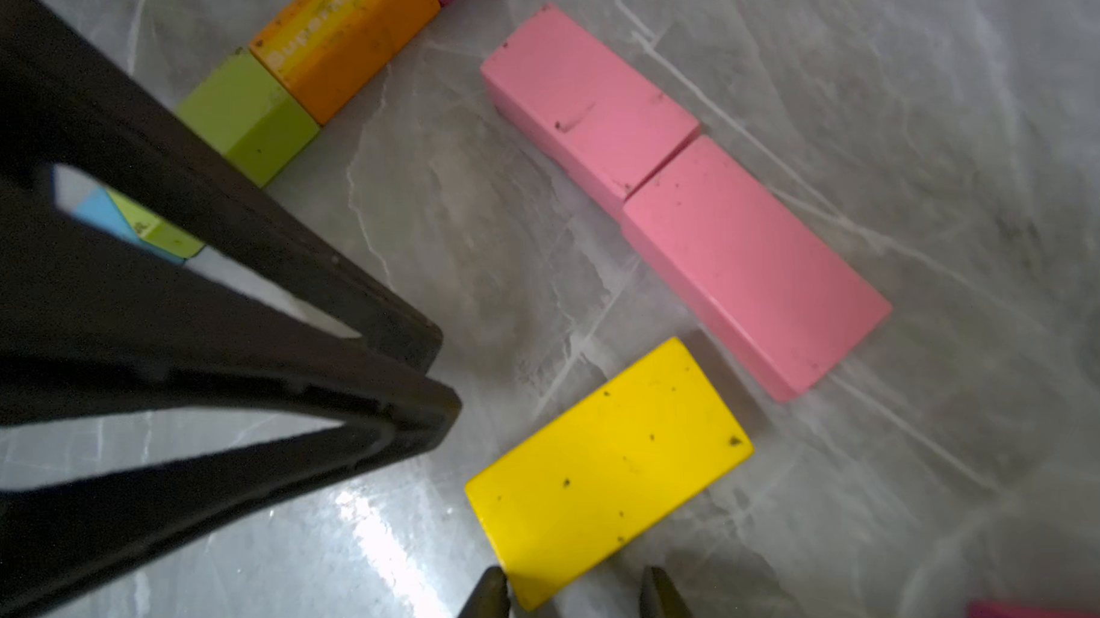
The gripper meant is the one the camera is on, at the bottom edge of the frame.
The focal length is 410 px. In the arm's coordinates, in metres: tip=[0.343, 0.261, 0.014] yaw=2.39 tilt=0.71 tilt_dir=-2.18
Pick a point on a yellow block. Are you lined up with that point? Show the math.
Yellow block: at (610, 470)
Spot straight below the gripper: (579, 584)
Error right in the picture ≈ 0.009 m
Error up in the picture ≈ 0.026 m
Picture right, in the arm's axes = (cos(yaw), sin(yaw)) = (cos(2.39), sin(2.39)) = (-0.731, 0.683)
Picture up, in the arm's axes = (-sin(yaw), cos(yaw)) = (-0.683, -0.731)
Move = error right * picture right + error up * picture up = 0.009 * (-0.731, 0.683) + 0.026 * (-0.683, -0.731) = (-0.024, -0.013) m
Target = tip + move = (0.343, 0.261) + (-0.024, -0.013) = (0.319, 0.248) m
Distance to move = sqrt((-0.024)^2 + (-0.013)^2) = 0.027 m
Lined up (within 0.02 m)? 0.027 >= 0.02, so no
